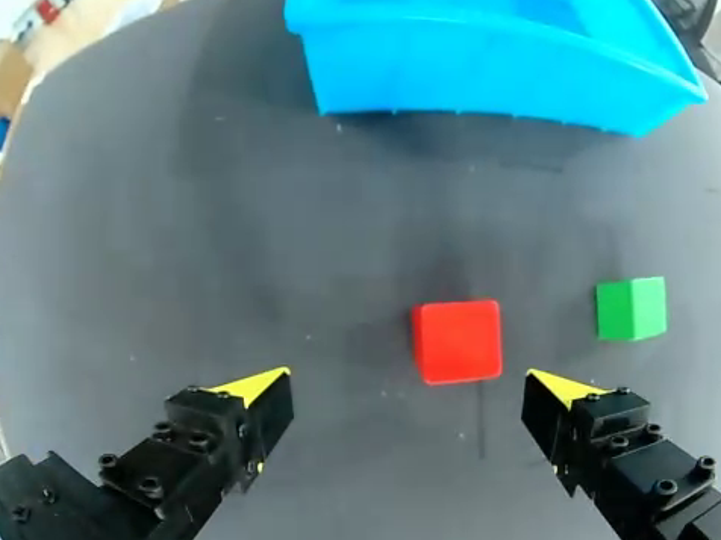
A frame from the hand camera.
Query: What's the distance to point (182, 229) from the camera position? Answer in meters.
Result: around 0.149 m
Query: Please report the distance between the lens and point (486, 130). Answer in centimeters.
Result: around 15.0 cm
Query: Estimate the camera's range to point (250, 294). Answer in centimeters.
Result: around 14.4 cm
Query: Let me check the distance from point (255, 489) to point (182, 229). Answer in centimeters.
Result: around 13.9 cm
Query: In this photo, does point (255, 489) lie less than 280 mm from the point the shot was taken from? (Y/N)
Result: Y
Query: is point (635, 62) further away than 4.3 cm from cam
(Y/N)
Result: Y
